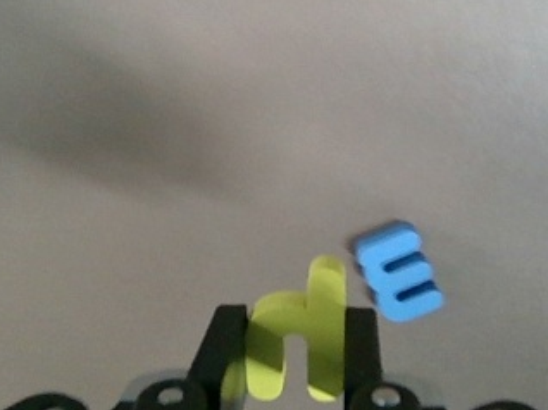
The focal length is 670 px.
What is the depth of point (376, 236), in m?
0.25
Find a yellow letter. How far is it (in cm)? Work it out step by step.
Position in the image: (314, 314)
Opposite edges: (249, 328), (343, 328)
Size in the image = 343 - 249 = 94 px
Real size ≈ 2.1 cm
Distance = focal length × real size / size in the image = 670 × 2.1 / 94 = 15.0 cm
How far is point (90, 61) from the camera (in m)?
0.22
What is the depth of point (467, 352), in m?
0.27
